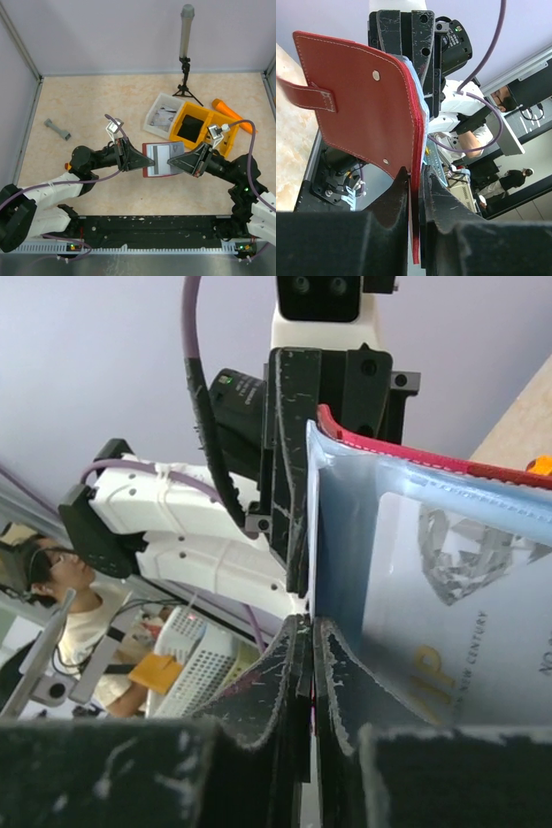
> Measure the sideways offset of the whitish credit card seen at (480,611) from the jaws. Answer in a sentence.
The off-center distance of the whitish credit card seen at (480,611) from the gripper centerline is 43 mm to the right.
